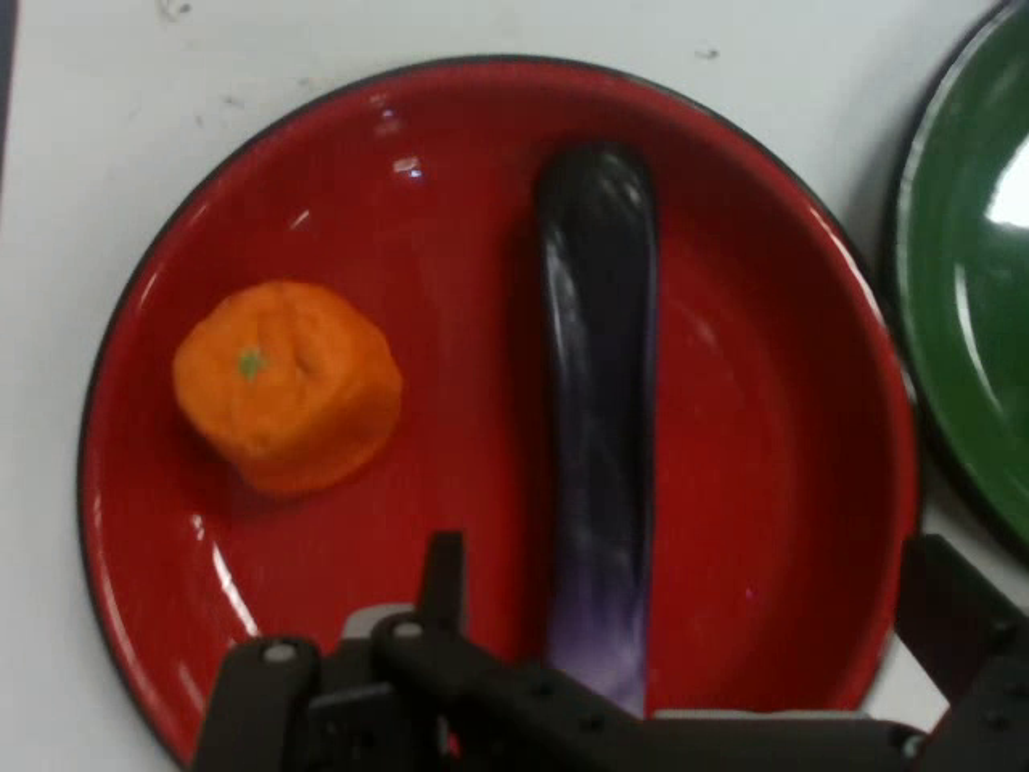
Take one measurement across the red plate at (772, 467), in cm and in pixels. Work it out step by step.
Real size ≈ 23.9 cm
Edges: (86, 430), (899, 365)
Apparent size = √((899 − 86)² + (430 − 365)²) = 816 px
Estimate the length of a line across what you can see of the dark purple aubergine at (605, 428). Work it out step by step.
Real size ≈ 3.0 cm
Edges: (554, 430), (654, 427)
Apparent size = √((654 − 554)² + (430 − 427)²) = 100 px
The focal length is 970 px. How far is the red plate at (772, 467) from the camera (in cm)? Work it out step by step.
Distance = focal length × real size / apparent size = 970 × 23.9 / 816 = 28.4 cm
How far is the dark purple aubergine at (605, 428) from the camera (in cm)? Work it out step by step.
Distance = focal length × real size / apparent size = 970 × 3.0 / 100 = 29.1 cm
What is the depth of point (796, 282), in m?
0.296
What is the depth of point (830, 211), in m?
0.291
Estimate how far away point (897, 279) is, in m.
0.288
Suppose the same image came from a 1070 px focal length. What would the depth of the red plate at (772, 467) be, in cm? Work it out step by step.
Distance = focal length × real size / apparent size = 1070 × 23.9 / 816 = 31.3 cm
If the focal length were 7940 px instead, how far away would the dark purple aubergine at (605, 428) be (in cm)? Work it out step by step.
Distance = focal length × real size / apparent size = 7940 × 3.0 / 100 = 238.2 cm
